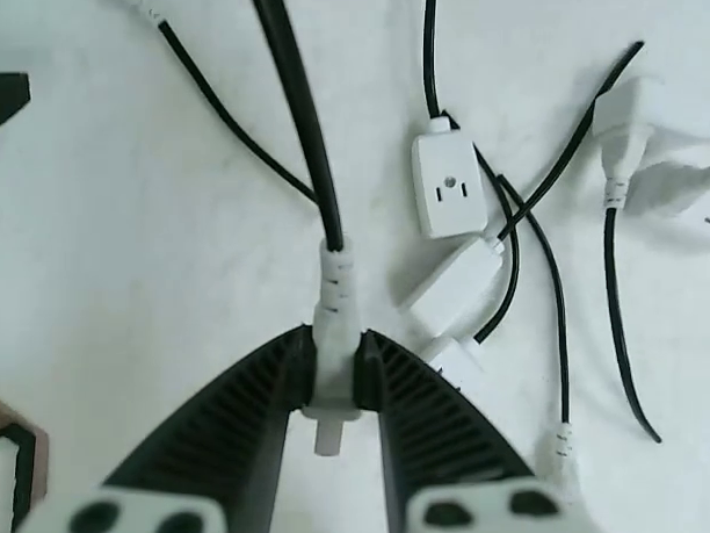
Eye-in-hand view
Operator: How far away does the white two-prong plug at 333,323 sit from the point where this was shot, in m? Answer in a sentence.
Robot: The white two-prong plug at 333,323 is at a depth of 0.12 metres.
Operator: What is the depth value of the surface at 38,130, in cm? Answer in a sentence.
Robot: Along the camera's viewing axis, the surface at 38,130 is 27 centimetres out.
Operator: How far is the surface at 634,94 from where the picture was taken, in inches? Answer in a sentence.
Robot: The depth of the surface at 634,94 is 9 inches.
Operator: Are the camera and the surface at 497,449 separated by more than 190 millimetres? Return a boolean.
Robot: false
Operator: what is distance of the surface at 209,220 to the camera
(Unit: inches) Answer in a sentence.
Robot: The surface at 209,220 has a depth from the camera of 11 inches.
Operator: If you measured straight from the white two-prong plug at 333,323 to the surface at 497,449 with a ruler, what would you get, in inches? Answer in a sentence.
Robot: From the white two-prong plug at 333,323 to the surface at 497,449 it is 2 inches.
